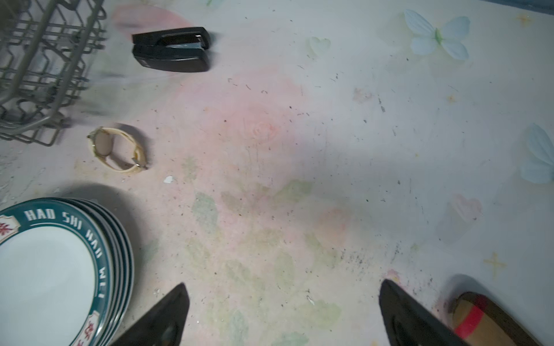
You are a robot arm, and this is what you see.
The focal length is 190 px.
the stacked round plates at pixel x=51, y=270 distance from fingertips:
30 centimeters
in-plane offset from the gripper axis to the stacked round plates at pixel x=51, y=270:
27 centimeters left, then 10 centimeters down
